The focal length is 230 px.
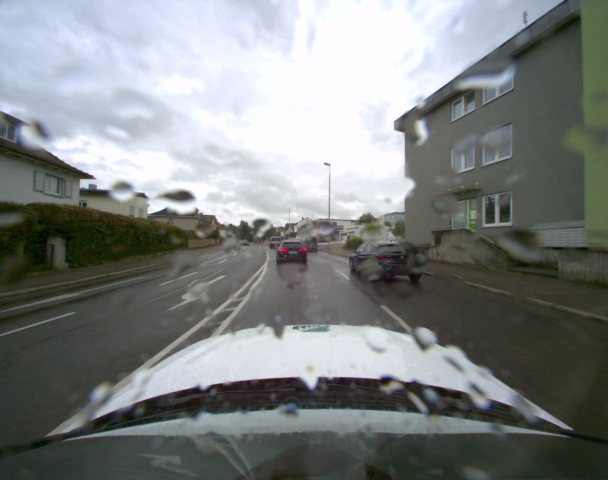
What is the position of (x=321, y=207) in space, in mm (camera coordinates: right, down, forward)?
(1501, -3659, 27023)

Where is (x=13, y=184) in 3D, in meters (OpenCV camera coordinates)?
(-17.42, -3.16, 13.44)

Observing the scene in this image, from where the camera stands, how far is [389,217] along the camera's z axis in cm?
7908

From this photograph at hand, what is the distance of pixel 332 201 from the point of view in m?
26.9

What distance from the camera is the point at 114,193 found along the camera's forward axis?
2956cm

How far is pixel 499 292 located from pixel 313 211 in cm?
2227

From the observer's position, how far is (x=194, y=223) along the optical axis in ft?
163

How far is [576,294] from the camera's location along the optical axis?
5.44 m

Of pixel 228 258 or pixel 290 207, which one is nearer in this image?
pixel 228 258

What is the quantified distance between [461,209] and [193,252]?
73.4 feet

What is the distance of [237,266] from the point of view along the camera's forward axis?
12.5 metres

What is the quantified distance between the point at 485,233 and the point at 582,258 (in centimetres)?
532

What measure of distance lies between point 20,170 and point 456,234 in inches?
1004

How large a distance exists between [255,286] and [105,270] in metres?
7.92

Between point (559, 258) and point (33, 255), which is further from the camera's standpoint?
point (33, 255)

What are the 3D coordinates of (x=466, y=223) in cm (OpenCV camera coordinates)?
(900, -82, 1296)

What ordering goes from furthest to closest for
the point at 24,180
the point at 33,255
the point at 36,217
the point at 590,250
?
the point at 24,180 → the point at 33,255 → the point at 36,217 → the point at 590,250

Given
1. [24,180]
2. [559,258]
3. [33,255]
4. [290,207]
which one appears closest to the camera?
[559,258]

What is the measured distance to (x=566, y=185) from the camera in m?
9.08

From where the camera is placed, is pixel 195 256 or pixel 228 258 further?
pixel 195 256

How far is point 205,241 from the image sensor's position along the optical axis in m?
34.5

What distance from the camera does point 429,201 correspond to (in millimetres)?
15169

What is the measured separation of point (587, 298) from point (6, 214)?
17122 millimetres
